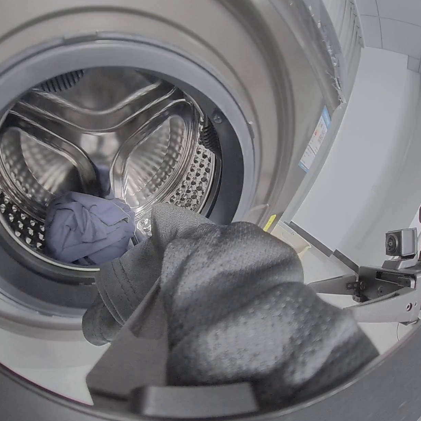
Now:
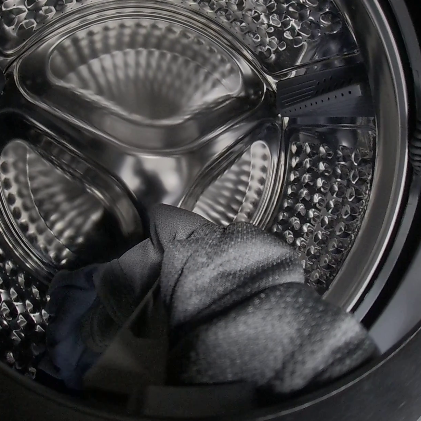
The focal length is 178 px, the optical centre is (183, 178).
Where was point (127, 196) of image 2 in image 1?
[85, 156]
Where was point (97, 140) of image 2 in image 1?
[65, 125]
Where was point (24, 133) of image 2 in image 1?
[17, 123]
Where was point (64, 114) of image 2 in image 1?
[42, 110]
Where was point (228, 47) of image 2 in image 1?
hidden
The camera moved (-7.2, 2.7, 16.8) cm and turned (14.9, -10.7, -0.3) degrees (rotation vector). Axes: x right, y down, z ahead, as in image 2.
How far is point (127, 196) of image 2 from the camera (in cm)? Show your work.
In image 1: (85, 156)
Lens distortion: too large to triangulate
Depth by eye: about 22.2 cm
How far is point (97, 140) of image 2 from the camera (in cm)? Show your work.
In image 1: (65, 125)
Lens distortion: too large to triangulate
Depth by eye: about 20.6 cm
